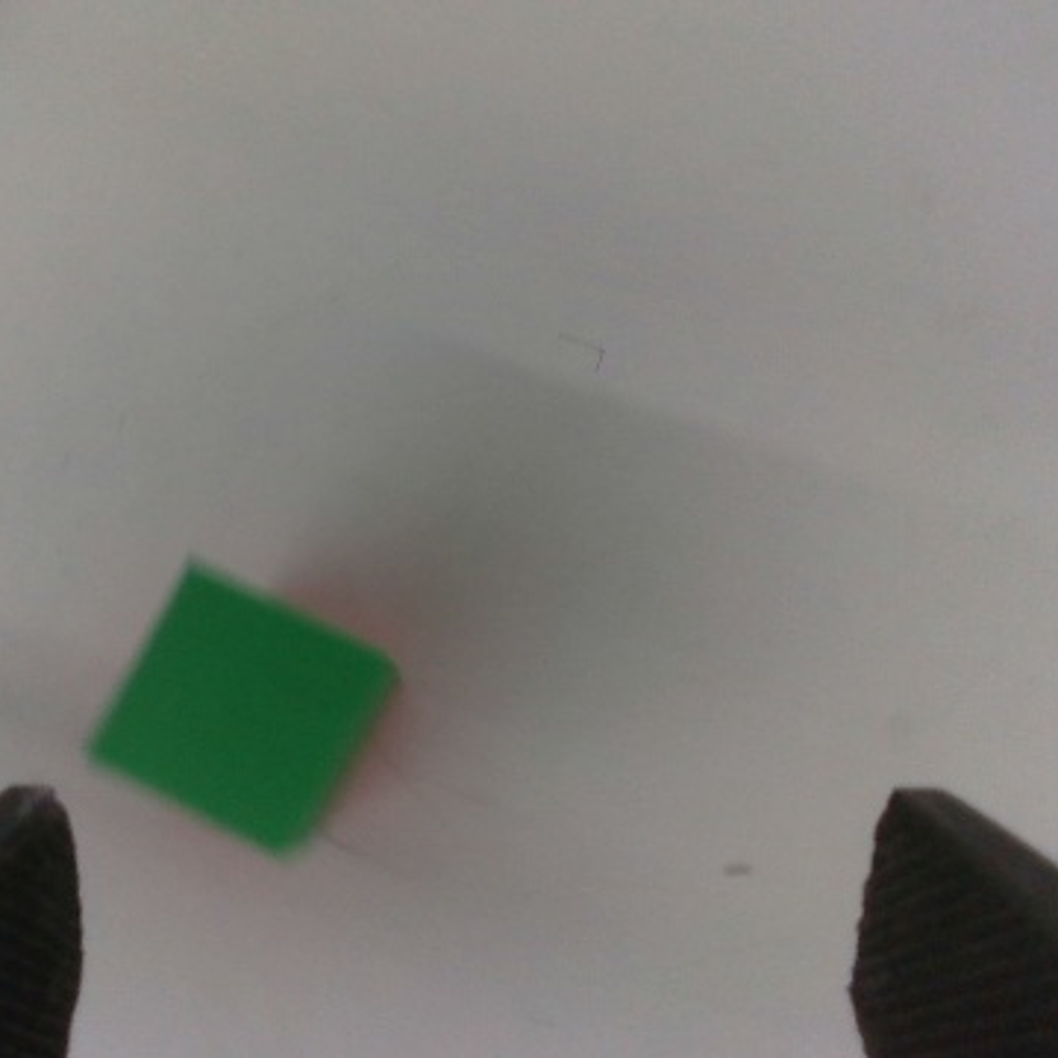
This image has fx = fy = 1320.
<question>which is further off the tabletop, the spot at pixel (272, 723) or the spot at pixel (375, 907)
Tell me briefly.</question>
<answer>The one that's higher is the spot at pixel (272, 723).</answer>
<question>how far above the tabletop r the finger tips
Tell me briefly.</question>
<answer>The tool tip's height over the tabletop is 26.0 cm.</answer>
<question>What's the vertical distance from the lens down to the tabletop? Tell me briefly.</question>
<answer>The camera is 38.3 cm above the tabletop.</answer>
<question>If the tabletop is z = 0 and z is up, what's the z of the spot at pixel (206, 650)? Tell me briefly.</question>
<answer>Measured up from the tabletop, the spot at pixel (206, 650) is at 10.1 cm.</answer>
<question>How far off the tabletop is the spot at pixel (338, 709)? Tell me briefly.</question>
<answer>Relative to the tabletop, the height of the spot at pixel (338, 709) is 9.8 cm.</answer>
